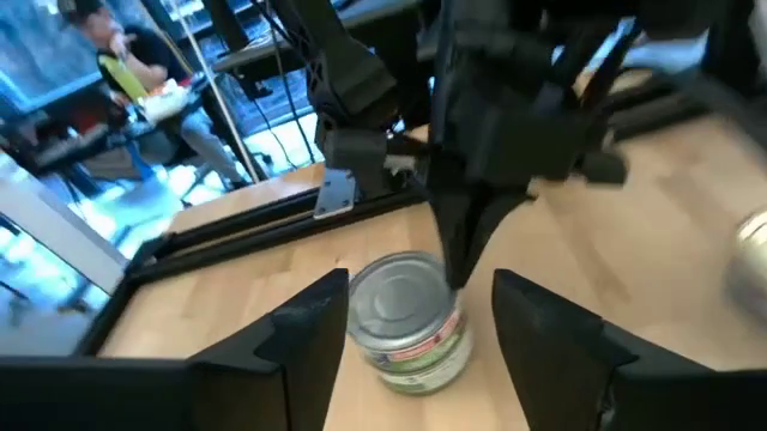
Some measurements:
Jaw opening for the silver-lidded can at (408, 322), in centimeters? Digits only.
7.2

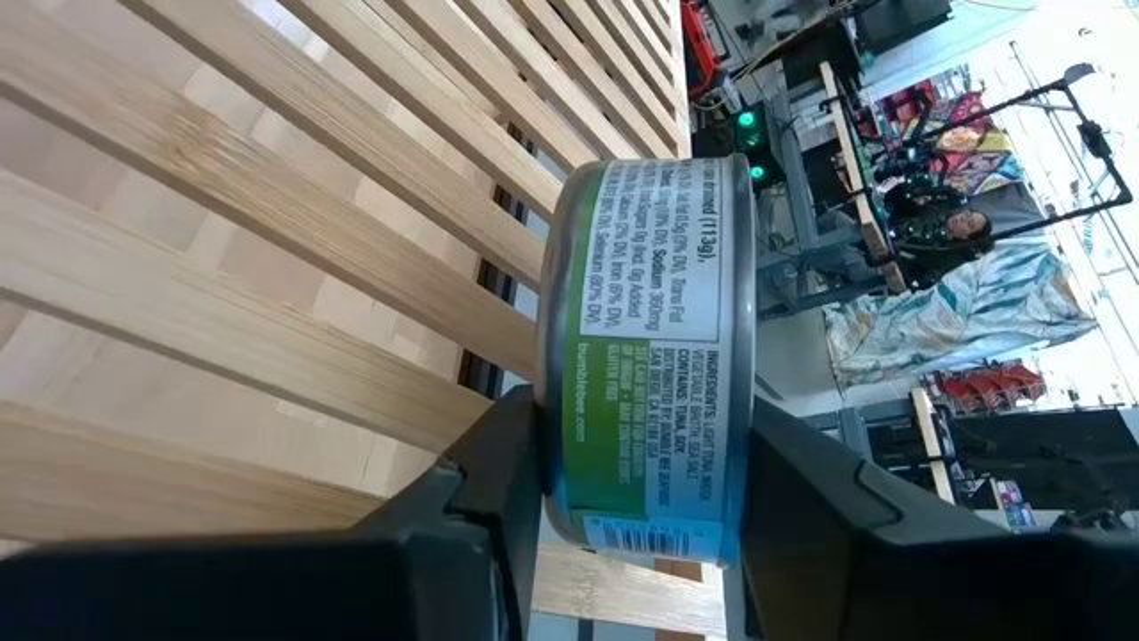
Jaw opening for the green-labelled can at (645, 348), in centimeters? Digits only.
3.3

